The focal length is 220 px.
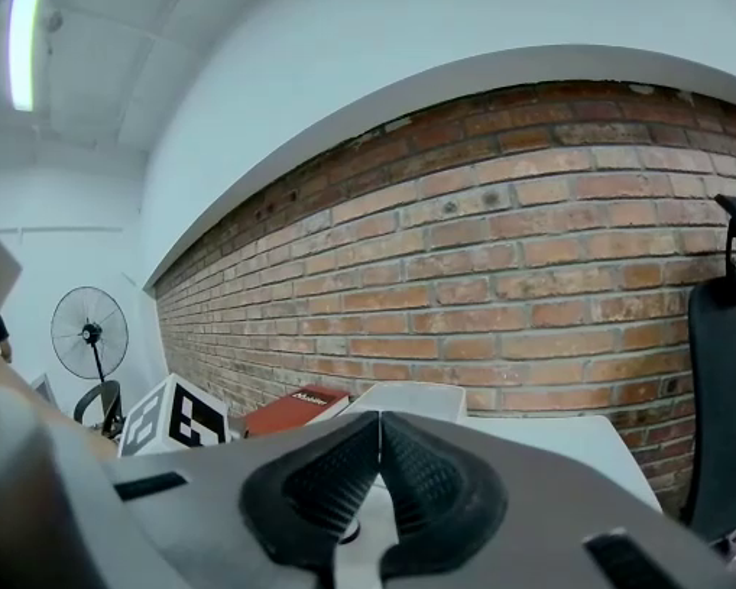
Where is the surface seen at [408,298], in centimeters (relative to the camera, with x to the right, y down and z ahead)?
(8.7, 0.9, 46.2)

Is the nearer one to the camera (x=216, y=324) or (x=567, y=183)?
(x=567, y=183)

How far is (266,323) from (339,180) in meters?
0.521

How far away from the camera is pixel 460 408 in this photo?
316mm

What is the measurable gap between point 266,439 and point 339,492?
3.7 centimetres

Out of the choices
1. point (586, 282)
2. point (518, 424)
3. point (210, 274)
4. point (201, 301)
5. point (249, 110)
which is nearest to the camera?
point (586, 282)

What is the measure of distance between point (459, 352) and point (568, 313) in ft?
0.736

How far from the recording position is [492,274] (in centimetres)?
37.2

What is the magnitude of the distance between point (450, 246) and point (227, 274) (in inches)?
34.93

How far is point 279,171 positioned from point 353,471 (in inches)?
26.90

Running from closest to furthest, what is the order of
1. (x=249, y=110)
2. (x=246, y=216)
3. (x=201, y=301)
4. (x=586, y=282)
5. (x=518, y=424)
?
1. (x=586, y=282)
2. (x=518, y=424)
3. (x=249, y=110)
4. (x=246, y=216)
5. (x=201, y=301)

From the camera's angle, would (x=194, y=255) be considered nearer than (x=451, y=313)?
No

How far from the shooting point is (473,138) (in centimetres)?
36.0

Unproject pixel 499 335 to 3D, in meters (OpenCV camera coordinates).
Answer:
(0.250, 0.077, 0.370)

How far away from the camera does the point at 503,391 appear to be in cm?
36.7

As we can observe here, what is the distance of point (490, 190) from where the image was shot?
35.8cm

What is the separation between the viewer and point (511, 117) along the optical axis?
0.315 m

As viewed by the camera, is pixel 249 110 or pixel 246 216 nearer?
pixel 249 110

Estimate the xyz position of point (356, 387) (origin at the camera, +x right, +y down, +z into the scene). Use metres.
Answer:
(-0.033, 0.244, 0.550)

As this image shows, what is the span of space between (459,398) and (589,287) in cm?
31.1

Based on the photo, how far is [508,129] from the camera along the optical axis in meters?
0.322

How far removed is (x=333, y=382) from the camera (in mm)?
591

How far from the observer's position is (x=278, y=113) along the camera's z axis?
1.423ft
